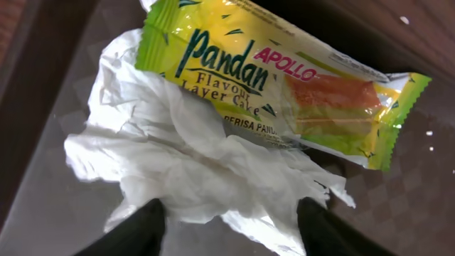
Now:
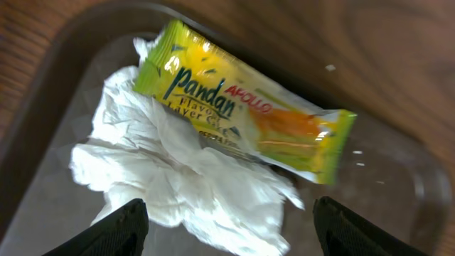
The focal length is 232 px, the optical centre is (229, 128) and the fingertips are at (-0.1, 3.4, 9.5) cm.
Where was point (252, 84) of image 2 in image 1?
[291, 46]
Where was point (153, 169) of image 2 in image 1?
[169, 162]
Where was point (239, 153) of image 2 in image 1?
[274, 139]
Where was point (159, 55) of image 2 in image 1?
[163, 15]
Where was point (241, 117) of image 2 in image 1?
[276, 90]
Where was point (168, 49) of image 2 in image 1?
[175, 6]
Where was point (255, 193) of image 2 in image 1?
[292, 187]
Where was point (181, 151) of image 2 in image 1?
[201, 140]
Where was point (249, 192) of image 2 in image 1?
[285, 187]
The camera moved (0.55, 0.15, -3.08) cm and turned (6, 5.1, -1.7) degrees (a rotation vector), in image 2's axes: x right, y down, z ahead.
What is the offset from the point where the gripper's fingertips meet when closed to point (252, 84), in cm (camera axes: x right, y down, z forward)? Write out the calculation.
Match in image 1: (291, 46)
Lens distortion: small
Without the rotation = (291, 46) rotated by (-6, -5.1, 1.7) degrees = (270, 75)
Parallax in x = 270 − 252 = 18 px
Pixels from centre = 270 − 229 = 41 px
Depth = (focal length × move right − pixels from centre × move ahead) / parallax = (232 × 0.55 − 41 × (-3.08)) / 18 = (127.6 − (-126.28)) / 18 = 253.88 / 18 = 14.1 cm
Right of the camera = (x − centre x) × depth / focal length = (252 − 229) × 14.1 / 232 = 1.4 cm
Down from the camera = (y − centre y) × depth / focal length = (84 − 128) × 14.1 / 232 = -2.7 cm
From the fingertips = (right, down, depth) − fingertips = (1.4, -2.7, 14.1) − (-0.1, 3.4, 9.5) = (1.5, -6.1, 4.6) cm
Between the fingers? no
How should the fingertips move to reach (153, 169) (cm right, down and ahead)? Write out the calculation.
Match in image 1: (169, 162)
Lens distortion: small
Without the rotation = (169, 162) rotated by (-6, -5.1, 1.7) degrees = (143, 186)
Parallax in y = 186 − 169 = 17 px
Pixels from centre = 186 − 128 = 58 px
Depth = (focal length × move down − pixels from centre × move ahead) / parallax = (232 × 0.15 − 58 × (-3.08)) / 17 = (34.8 − (-178.64)) / 17 = 213.44 / 17 = 12.6 cm
Right of the camera = (x − centre x) × depth / focal length = (153 − 229) × 12.6 / 232 = -4.1 cm
Down from the camera = (y − centre y) × depth / focal length = (169 − 128) × 12.6 / 232 = 2.2 cm
From the fingertips = (right, down, depth) − fingertips = (-4.1, 2.2, 12.6) − (-0.1, 3.4, 9.5) = (-4.0, -1.2, 3.1) cm
Between the fingers? no
